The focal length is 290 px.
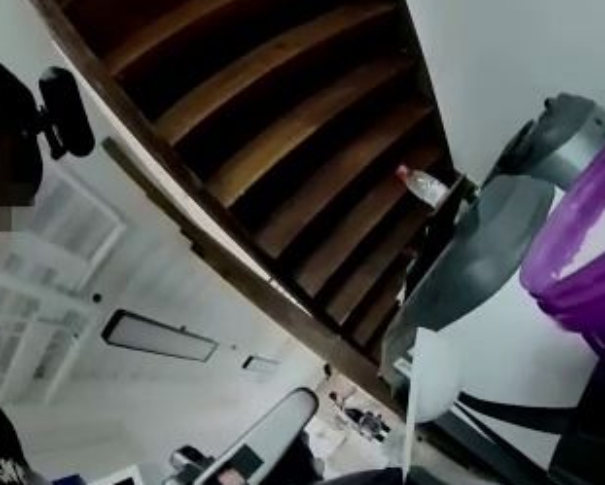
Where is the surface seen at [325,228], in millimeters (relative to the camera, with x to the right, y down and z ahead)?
(114, -70, 1523)

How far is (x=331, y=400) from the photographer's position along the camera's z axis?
14.096 feet

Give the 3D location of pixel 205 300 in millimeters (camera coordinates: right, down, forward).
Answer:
(-926, 512, 2840)

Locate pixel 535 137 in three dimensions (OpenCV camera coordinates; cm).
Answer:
(71.8, -40.1, 78.1)

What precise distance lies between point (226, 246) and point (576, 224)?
1674 mm

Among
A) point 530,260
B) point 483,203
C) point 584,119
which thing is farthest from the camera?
point 584,119

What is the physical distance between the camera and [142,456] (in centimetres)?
193.4

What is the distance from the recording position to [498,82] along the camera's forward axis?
47.06 inches

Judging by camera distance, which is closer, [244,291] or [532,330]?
[532,330]

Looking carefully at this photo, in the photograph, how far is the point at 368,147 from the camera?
4.742 ft

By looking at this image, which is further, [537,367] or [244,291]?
[244,291]

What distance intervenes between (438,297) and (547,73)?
128.3cm

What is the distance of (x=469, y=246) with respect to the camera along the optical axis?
1.436 ft

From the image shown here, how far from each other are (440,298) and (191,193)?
910 millimetres

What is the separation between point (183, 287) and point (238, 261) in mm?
994

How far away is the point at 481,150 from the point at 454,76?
1.471 ft

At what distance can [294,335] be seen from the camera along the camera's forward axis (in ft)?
5.220

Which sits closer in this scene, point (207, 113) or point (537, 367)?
point (537, 367)

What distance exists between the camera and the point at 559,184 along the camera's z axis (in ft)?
2.408

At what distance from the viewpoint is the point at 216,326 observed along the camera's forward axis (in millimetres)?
3232

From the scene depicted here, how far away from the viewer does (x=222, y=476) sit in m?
0.163

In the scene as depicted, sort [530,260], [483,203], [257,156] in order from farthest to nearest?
[257,156] > [483,203] > [530,260]

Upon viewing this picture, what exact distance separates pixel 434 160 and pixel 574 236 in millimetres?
1686
